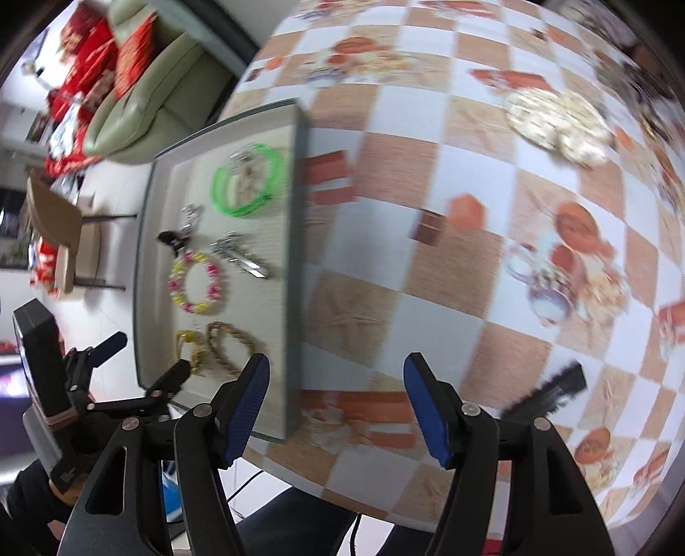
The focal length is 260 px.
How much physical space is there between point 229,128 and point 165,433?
0.909ft

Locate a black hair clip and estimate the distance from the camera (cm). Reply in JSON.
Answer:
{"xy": [543, 388], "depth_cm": 14.9}

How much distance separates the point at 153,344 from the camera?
264 millimetres

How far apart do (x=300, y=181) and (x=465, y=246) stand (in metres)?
0.141

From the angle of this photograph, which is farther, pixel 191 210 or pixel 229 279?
pixel 191 210

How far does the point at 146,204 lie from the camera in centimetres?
25.0

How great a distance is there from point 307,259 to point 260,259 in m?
0.045

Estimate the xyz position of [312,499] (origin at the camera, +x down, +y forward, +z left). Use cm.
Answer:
(27.5, 26.8, 3.1)

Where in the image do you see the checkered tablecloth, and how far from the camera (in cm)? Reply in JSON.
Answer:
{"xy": [471, 213], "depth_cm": 17.4}

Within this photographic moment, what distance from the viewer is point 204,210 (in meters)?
0.250

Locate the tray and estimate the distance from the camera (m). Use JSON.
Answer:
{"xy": [296, 239], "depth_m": 0.199}

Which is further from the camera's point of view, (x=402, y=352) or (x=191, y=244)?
(x=191, y=244)

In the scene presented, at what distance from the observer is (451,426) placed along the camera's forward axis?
69 mm

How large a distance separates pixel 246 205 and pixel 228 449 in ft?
0.657

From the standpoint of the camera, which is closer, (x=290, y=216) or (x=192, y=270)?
(x=290, y=216)

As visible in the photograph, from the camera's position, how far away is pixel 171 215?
271mm

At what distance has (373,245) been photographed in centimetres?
19.9

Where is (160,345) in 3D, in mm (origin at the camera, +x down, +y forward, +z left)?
(65, 268, 215)

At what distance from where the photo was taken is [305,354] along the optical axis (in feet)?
0.704

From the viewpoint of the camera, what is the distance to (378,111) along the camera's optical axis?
198 mm
